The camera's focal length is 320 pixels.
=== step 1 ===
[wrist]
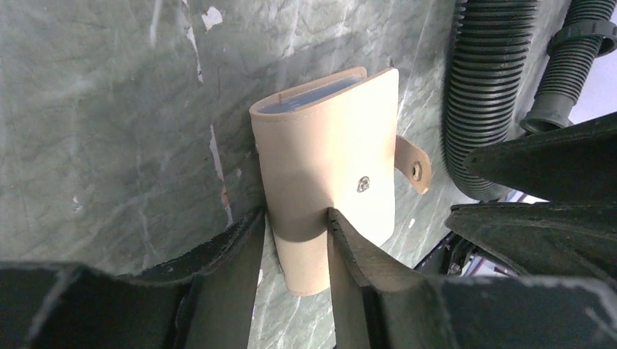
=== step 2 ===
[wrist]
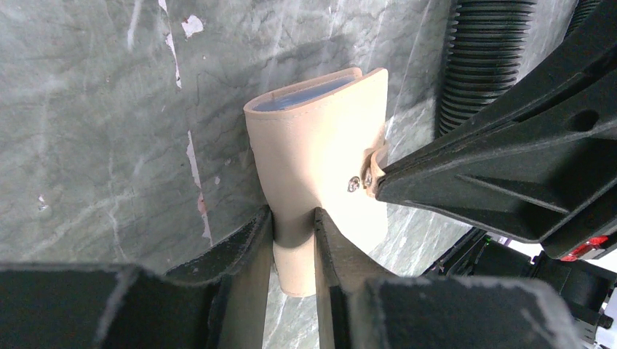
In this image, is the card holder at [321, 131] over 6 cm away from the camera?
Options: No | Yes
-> Yes
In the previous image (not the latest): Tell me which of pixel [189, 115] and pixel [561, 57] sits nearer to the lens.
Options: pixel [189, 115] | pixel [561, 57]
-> pixel [189, 115]
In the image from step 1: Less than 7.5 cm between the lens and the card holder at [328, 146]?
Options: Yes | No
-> No
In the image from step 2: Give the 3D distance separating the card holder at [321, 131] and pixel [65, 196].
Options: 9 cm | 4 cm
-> 9 cm
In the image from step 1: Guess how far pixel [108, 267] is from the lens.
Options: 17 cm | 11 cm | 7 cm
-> 11 cm
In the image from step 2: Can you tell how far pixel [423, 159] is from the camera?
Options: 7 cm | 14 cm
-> 14 cm
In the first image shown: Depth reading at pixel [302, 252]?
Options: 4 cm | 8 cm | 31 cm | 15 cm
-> 15 cm
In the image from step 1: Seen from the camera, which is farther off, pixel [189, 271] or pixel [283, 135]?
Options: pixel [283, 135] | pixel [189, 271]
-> pixel [283, 135]
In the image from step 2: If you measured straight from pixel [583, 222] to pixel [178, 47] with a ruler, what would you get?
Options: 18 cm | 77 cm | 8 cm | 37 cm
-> 18 cm
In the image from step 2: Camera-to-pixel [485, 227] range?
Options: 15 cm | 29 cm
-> 15 cm
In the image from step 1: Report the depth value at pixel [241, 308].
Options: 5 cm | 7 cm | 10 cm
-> 10 cm
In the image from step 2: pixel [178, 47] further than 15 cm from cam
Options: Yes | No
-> No
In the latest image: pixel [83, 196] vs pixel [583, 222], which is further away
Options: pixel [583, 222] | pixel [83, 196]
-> pixel [583, 222]
